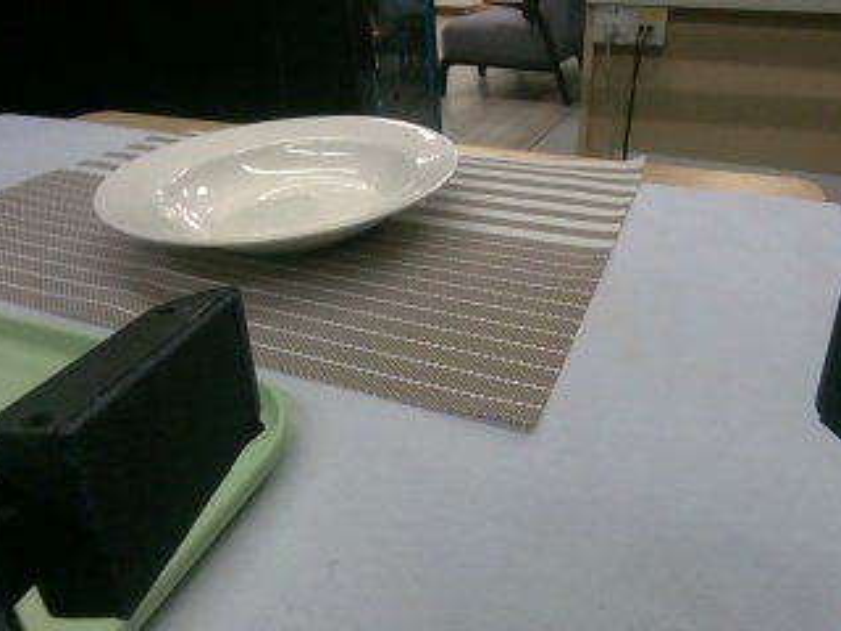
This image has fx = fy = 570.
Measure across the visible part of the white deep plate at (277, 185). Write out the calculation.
Actual size ~ 19.9 cm
Edge pixels: (95, 206), (456, 166)
Size in pixels = sqrt((456 - 95)**2 + (206 - 166)**2) = 363 px
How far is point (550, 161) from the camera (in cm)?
45.6
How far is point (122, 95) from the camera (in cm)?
114.2
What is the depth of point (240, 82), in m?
1.309
